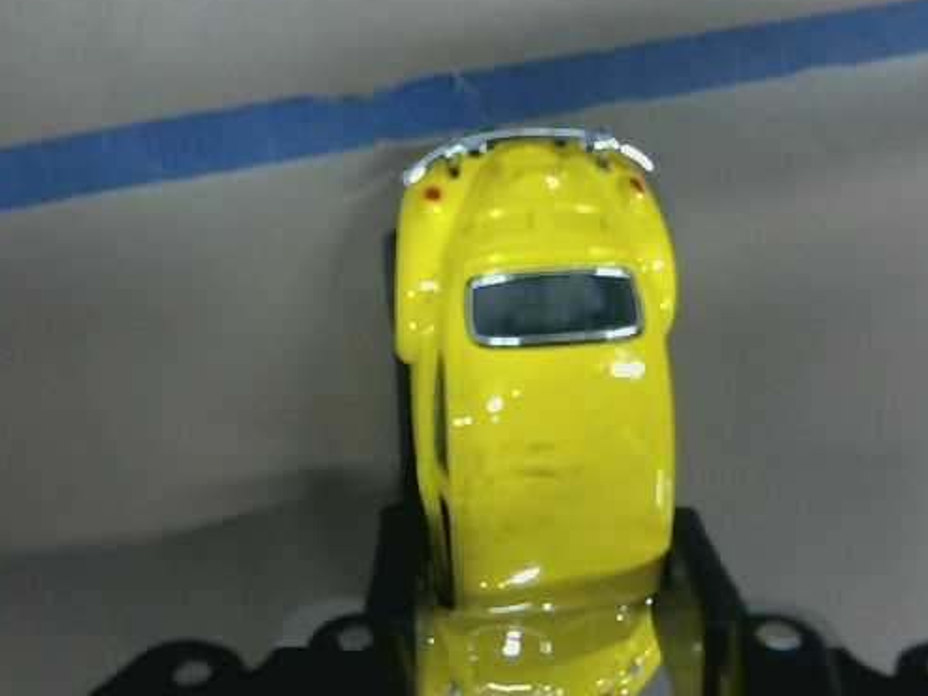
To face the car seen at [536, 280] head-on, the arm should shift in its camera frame up.
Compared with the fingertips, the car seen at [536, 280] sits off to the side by 0.2 cm left.
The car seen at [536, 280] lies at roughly 13.3 cm from the camera.
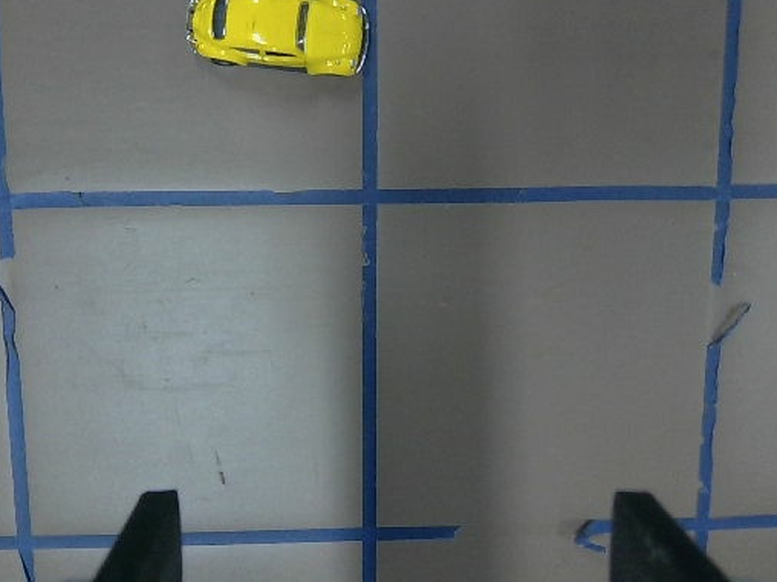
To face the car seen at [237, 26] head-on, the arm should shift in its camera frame up.
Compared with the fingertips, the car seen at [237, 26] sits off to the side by 7.4 cm left.
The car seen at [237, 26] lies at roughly 42.7 cm from the camera.
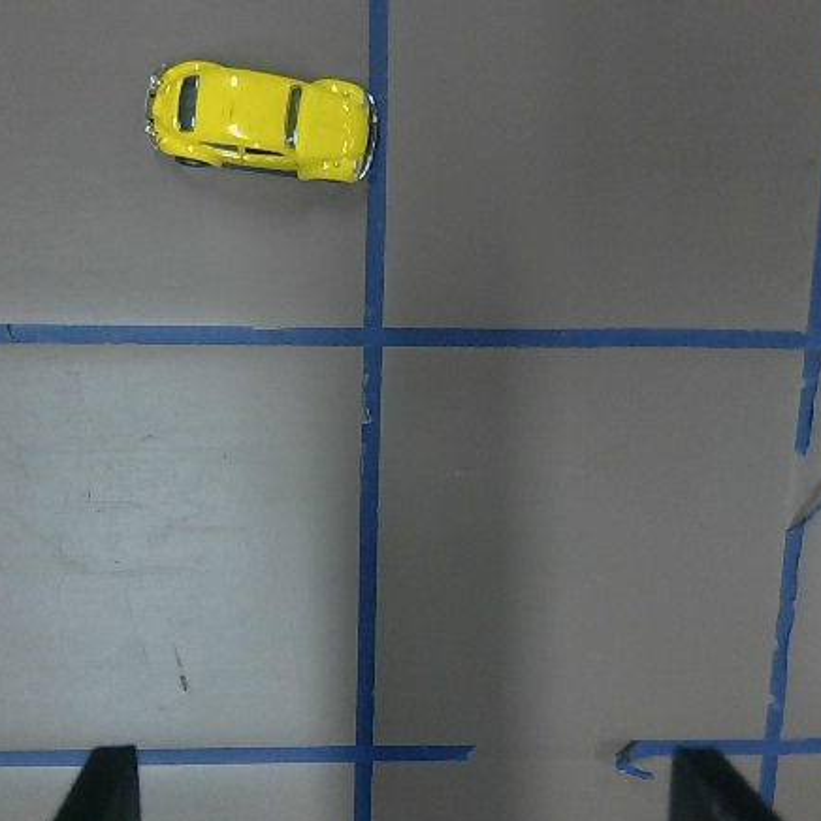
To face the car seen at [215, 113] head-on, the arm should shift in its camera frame up.
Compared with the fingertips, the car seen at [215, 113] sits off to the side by 6.9 cm left.
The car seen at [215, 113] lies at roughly 41.3 cm from the camera.
